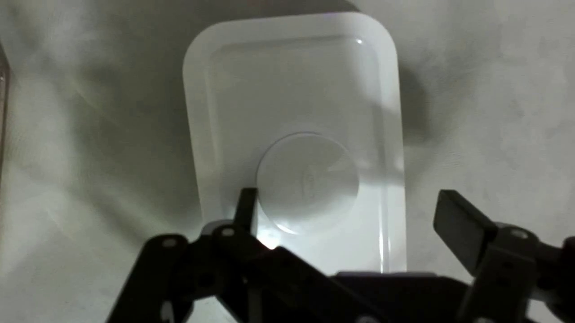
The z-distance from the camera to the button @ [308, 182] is 18.3 cm.
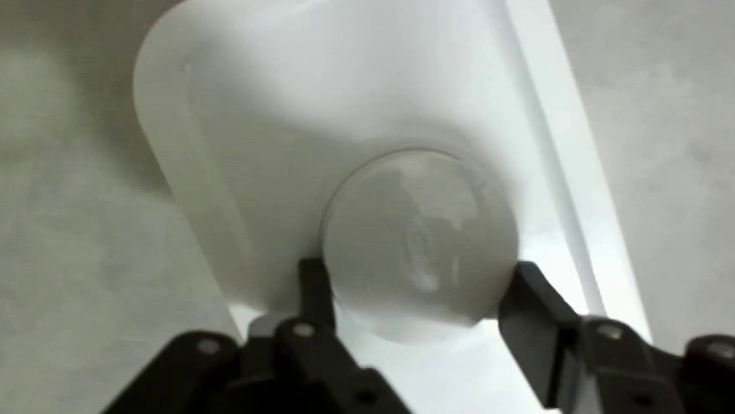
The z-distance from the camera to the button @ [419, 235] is 16.1 cm.
